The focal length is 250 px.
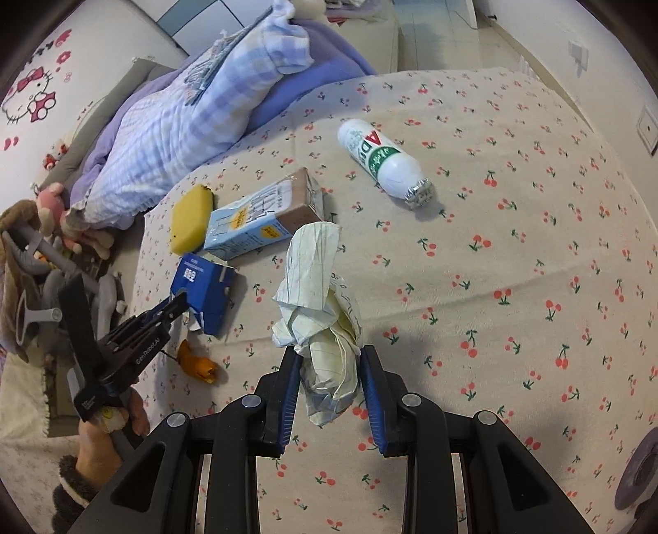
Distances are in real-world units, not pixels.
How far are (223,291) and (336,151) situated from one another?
186 mm

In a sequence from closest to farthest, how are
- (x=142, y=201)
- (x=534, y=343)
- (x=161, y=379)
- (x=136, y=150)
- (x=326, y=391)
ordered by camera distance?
1. (x=326, y=391)
2. (x=534, y=343)
3. (x=161, y=379)
4. (x=136, y=150)
5. (x=142, y=201)

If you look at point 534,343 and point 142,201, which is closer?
point 534,343

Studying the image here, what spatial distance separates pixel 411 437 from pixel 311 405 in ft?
0.186

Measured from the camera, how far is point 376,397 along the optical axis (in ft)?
0.260

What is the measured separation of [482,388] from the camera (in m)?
0.137

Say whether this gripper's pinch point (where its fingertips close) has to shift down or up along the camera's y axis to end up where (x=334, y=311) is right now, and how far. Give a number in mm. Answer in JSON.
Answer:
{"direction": "up", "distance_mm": 27}

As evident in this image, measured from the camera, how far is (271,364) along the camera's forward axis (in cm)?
19.9

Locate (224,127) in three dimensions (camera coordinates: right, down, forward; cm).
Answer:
(-15.3, -23.3, 28.8)

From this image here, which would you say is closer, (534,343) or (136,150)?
(534,343)

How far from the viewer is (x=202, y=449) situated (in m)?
0.061

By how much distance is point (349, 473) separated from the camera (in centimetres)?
14.8

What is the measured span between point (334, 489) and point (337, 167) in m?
0.289

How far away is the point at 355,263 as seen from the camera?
0.198 m

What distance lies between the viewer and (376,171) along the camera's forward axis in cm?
18.7

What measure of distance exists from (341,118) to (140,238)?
1.373 m

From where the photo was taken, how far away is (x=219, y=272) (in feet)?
0.731

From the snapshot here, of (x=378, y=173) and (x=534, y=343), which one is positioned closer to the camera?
(x=534, y=343)

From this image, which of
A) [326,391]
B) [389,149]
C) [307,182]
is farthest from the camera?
[307,182]

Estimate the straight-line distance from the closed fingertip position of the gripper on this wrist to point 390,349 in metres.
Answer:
0.057

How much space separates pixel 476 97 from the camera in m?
0.199

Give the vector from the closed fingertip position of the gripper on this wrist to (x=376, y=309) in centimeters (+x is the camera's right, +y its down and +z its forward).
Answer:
(3.2, -2.2, 5.2)

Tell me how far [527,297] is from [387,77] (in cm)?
30.0

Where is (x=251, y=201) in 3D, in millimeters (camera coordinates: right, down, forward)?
(-76, -84, 222)

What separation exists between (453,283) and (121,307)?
137.2 centimetres

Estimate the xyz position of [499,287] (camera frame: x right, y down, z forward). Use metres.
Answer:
(0.118, -0.001, 0.150)

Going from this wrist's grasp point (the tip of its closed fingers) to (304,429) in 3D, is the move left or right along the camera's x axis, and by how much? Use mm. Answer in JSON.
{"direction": "left", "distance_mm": 21}
